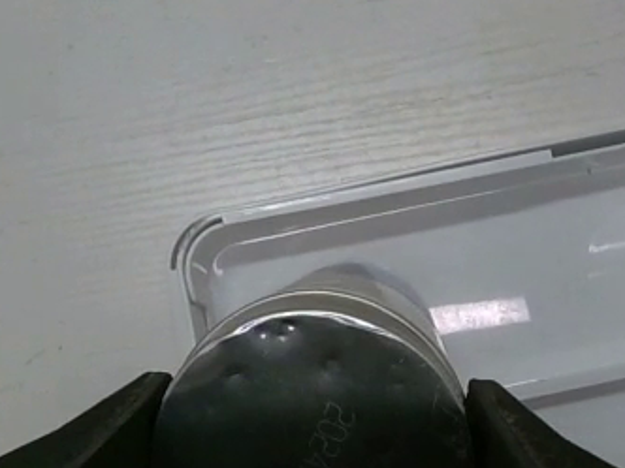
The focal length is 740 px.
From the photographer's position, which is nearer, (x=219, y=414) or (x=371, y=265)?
(x=219, y=414)

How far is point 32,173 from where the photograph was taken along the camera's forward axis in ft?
1.031

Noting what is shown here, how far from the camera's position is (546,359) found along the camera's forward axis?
28.4 centimetres

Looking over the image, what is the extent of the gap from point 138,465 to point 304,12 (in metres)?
0.236

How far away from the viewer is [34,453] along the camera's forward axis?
0.100 meters

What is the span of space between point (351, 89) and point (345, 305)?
194 mm

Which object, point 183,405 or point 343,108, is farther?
point 343,108

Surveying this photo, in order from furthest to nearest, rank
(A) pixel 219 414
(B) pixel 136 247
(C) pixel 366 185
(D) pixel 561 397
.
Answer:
(B) pixel 136 247 > (D) pixel 561 397 > (C) pixel 366 185 > (A) pixel 219 414

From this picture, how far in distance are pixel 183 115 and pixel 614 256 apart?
0.184 m

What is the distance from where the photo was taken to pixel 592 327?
0.285m

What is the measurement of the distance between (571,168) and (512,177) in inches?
0.90

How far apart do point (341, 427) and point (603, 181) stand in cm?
21.2

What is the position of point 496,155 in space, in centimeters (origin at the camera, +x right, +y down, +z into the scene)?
(7.5, -3.2, 30.3)

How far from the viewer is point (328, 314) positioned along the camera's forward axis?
125 mm

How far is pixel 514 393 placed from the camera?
11.11 inches

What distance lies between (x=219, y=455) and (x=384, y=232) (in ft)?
0.596

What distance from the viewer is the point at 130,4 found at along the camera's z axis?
0.322 meters

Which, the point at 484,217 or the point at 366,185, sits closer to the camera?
the point at 366,185

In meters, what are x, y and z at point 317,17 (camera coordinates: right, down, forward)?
(0.002, -0.089, 0.316)

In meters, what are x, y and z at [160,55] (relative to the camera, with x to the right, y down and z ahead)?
(-0.062, -0.073, 0.318)

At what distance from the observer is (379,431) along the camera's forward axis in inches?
4.70

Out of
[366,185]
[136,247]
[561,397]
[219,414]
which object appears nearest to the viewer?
[219,414]

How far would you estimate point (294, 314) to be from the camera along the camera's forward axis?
0.412 ft
